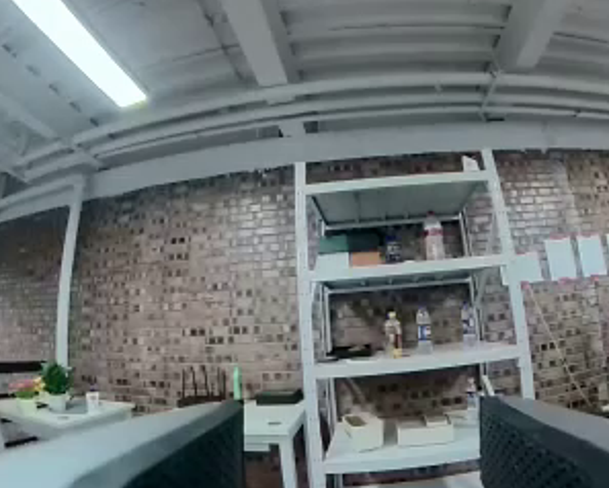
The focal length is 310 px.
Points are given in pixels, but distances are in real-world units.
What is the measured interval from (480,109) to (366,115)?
78.8 cm

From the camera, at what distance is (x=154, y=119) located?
1.96 m

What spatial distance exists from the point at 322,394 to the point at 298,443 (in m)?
0.36

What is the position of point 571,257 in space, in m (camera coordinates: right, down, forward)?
(1.797, 0.078, 1.621)

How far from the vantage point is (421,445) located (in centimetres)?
113.8

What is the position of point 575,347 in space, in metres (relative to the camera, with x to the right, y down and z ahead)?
(1.726, 0.679, 1.463)

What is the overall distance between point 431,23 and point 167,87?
6.330ft

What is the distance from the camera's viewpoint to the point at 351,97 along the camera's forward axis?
188.5cm

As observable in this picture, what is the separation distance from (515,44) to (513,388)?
2.21 meters

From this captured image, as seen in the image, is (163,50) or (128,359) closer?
(163,50)

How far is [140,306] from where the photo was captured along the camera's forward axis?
2217 millimetres

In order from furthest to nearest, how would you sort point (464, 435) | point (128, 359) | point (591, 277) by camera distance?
point (128, 359), point (591, 277), point (464, 435)

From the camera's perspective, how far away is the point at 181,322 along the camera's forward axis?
83.09 inches

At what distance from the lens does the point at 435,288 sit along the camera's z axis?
1.79m

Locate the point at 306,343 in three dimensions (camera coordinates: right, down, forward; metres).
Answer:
(0.001, 0.417, 1.269)

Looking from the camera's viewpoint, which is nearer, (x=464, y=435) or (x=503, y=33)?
(x=464, y=435)

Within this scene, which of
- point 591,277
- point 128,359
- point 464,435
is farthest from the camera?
point 128,359

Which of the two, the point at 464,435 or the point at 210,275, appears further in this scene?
the point at 210,275

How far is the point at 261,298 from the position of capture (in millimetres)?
2030

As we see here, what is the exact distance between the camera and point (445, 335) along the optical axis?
1706 millimetres

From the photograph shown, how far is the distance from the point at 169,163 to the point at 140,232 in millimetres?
602

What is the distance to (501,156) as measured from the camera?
1926mm

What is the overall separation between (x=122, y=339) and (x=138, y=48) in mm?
2029
